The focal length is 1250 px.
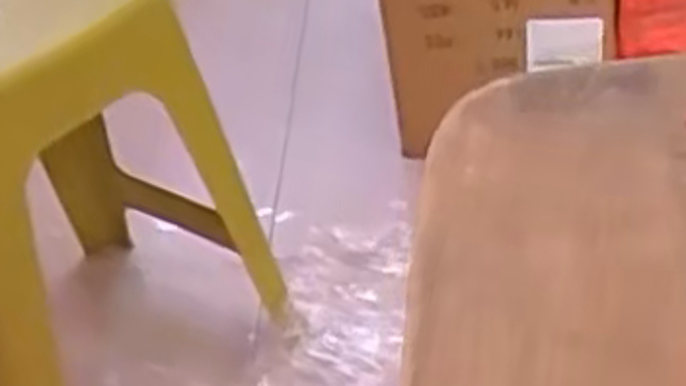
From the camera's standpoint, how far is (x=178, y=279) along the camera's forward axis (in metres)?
1.60

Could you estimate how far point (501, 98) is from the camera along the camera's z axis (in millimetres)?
463

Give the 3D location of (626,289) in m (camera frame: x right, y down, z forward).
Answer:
(0.086, 0.029, 0.376)

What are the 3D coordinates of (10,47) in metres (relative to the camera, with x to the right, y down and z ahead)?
(-0.332, -0.146, 1.259)

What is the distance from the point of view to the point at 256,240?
1429mm

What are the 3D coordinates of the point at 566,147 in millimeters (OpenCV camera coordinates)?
(80, -16, 440)

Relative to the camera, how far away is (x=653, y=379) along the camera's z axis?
0.34 meters

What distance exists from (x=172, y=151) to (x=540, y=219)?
963mm

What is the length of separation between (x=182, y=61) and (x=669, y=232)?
917mm

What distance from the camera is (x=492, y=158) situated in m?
0.45

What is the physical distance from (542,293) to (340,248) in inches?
44.03

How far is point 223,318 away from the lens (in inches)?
61.46

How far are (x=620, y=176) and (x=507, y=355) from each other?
0.334 ft

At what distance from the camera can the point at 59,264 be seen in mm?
1647

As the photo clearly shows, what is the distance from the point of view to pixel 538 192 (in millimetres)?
432

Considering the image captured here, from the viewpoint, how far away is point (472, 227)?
16.52 inches

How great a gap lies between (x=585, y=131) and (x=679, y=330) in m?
0.11
